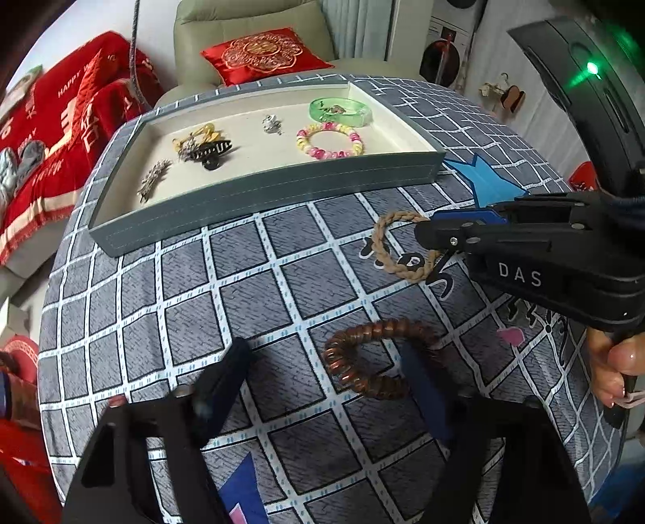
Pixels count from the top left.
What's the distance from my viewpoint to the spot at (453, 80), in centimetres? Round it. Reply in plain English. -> Maybe 140 centimetres.
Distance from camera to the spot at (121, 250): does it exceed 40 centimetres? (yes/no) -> No
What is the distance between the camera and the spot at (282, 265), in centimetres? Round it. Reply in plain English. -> Its depth is about 15 centimetres.
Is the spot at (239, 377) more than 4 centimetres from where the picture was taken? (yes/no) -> Yes
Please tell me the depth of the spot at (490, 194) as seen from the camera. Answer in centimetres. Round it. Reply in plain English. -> I'd estimate 21 centimetres.
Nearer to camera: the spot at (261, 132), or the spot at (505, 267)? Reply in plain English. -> It's the spot at (505, 267).
